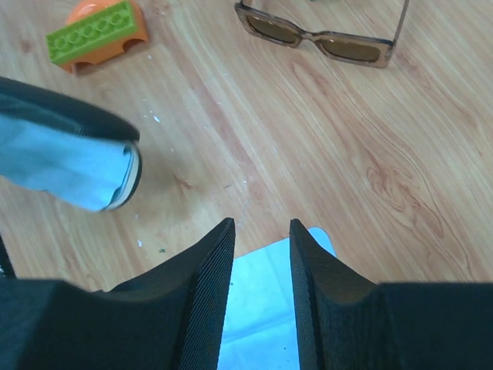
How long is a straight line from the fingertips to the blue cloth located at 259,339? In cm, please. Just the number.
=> 18.1
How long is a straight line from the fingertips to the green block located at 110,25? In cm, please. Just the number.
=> 30.0
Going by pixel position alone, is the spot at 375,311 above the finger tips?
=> no
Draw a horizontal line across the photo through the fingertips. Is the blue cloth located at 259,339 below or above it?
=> below
